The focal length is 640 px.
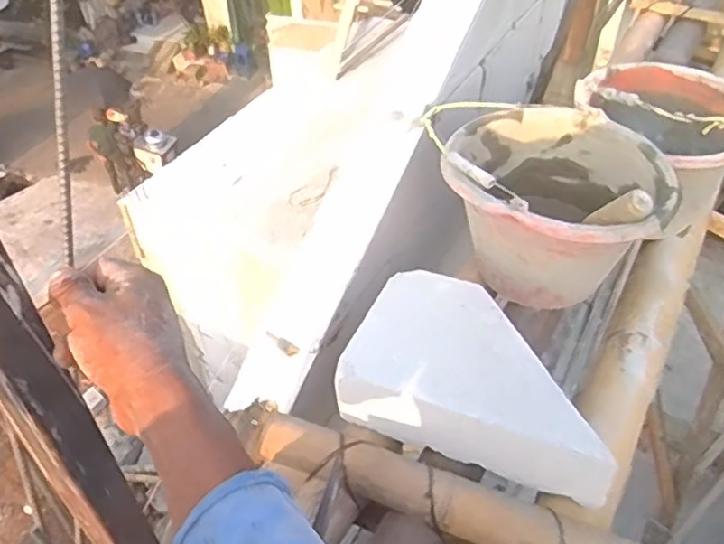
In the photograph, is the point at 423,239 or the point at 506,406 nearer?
the point at 506,406

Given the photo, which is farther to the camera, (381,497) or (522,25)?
(522,25)

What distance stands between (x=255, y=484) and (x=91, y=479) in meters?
0.243

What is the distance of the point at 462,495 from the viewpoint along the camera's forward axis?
2.273 ft

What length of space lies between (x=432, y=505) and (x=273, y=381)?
312 mm

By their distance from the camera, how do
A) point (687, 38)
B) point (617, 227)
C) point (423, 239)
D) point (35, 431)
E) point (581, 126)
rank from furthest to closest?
1. point (687, 38)
2. point (423, 239)
3. point (581, 126)
4. point (617, 227)
5. point (35, 431)

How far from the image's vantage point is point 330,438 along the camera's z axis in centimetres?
76.2

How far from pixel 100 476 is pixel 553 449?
0.436 meters

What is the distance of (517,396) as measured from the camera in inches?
27.39

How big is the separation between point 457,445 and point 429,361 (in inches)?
3.95

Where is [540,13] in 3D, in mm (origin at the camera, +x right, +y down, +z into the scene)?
(386, -559, 1384)

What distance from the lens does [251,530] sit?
1.036 feet

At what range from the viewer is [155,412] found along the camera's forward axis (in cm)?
35.6

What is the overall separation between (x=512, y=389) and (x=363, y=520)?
252 mm

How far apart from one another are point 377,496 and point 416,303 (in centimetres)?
23.5

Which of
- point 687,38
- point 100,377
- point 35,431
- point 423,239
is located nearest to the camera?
point 100,377

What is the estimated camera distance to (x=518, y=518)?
2.211ft

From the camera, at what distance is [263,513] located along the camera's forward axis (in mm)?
324

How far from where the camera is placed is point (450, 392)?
2.345 ft

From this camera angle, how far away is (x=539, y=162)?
989mm

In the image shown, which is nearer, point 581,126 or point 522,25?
point 581,126

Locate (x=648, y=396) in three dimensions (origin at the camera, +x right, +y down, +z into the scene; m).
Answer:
(0.371, 0.161, 0.829)

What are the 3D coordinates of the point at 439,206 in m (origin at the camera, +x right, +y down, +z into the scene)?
(0.135, -0.114, 1.116)
